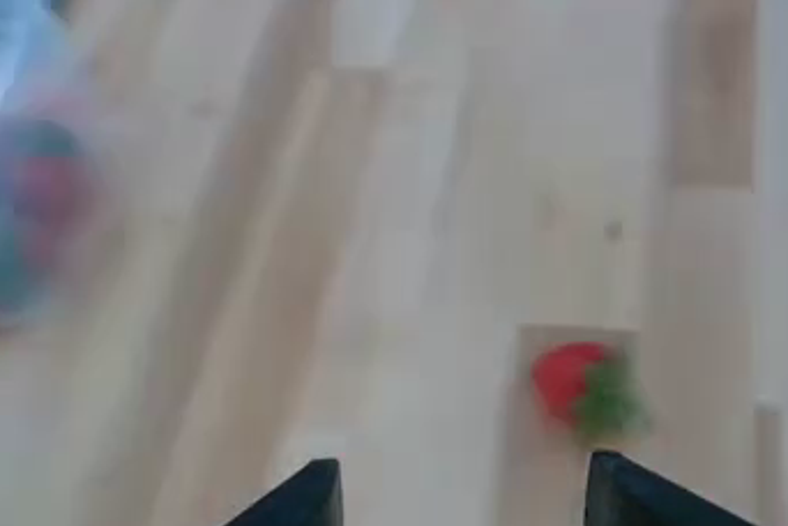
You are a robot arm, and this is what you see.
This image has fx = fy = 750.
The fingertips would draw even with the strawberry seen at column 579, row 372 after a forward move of 6.0 inches.
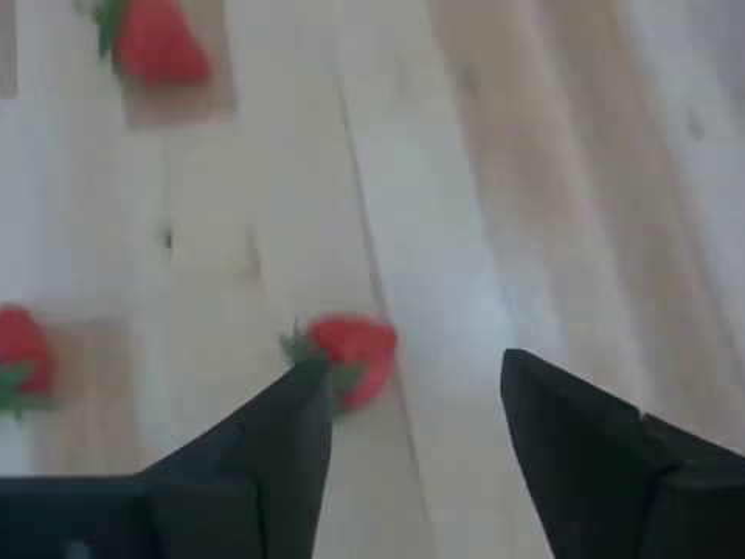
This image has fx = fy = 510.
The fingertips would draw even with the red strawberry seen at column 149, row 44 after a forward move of 4.5 inches.
